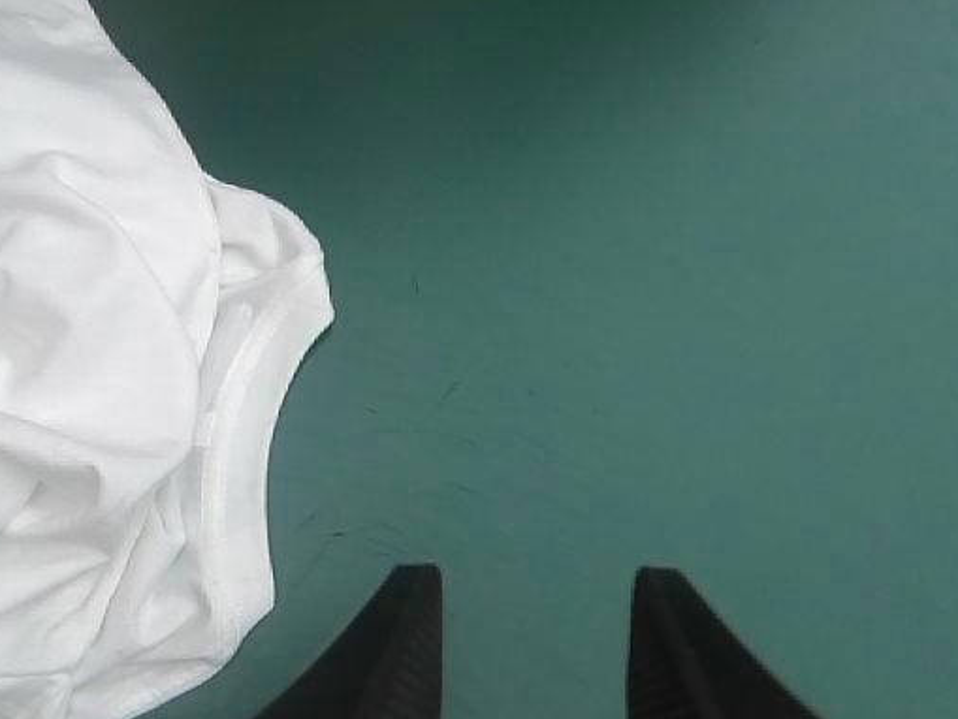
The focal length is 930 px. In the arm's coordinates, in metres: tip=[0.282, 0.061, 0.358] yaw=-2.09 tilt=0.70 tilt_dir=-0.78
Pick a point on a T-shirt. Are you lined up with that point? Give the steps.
T-shirt: at (78, 358)
Where the gripper would land if lowered vertically: (382, 668)
Offset right in the picture: about -0.121 m
Offset up in the picture: about 0.106 m
Picture right, in the arm's axes = (cos(yaw), sin(yaw)) = (cos(-2.09), sin(-2.09)) = (-0.496, -0.868)
Picture up, in the arm's axes = (-sin(yaw), cos(yaw)) = (0.868, -0.496)
Move = offset right * picture right + offset up * picture up = -0.121 * (-0.496, -0.868) + 0.106 * (0.868, -0.496) = (0.152, 0.052) m
Target = tip + move = (0.282, 0.061) + (0.152, 0.052) = (0.434, 0.113) m
Length of the move = sqrt(0.152^2 + 0.052^2) = 0.161 m
Lined up (within 0.02 m)? 0.161 >= 0.02, so no
